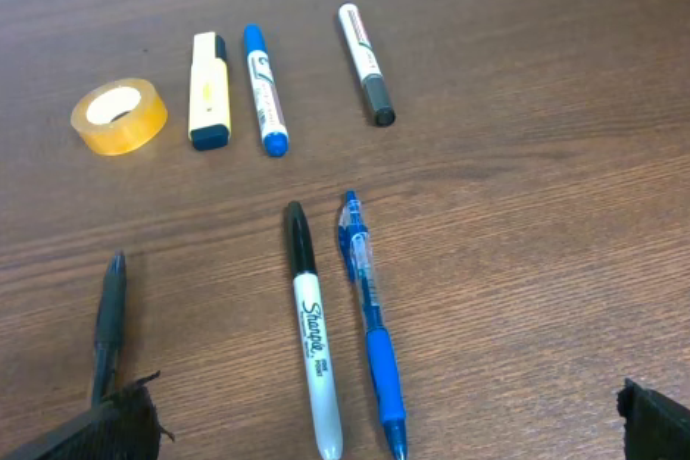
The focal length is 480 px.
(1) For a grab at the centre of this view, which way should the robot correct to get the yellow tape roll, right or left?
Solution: left
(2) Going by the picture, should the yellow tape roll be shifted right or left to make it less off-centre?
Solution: right
